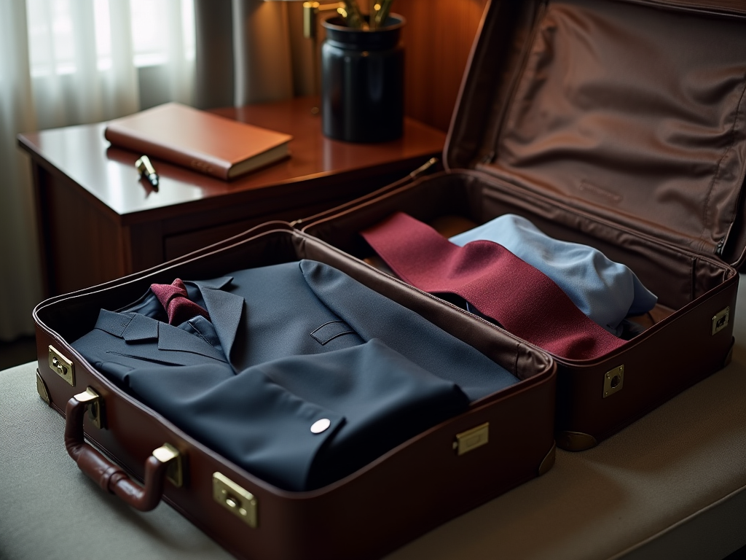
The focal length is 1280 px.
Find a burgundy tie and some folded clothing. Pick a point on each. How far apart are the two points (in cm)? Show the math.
Burgundy tie: pixel (490, 286), depth ≈ 150.1 cm
Folded clothing: pixel (570, 270), depth ≈ 152.0 cm
Offset in the image plane ≈ 9.9 cm
Depth offset = 152.0 - 150.1 = 1.9 cm
Distance = √(offset in the image plane² + depth offset²) = √(9.9² + 1.9²) = 10.1 cm
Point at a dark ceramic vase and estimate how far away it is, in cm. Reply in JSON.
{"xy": [362, 82], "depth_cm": 200.7}
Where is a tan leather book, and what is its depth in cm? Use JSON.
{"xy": [197, 141], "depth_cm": 194.1}
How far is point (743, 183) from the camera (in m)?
1.608
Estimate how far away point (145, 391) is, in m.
1.300
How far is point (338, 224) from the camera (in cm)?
170.2
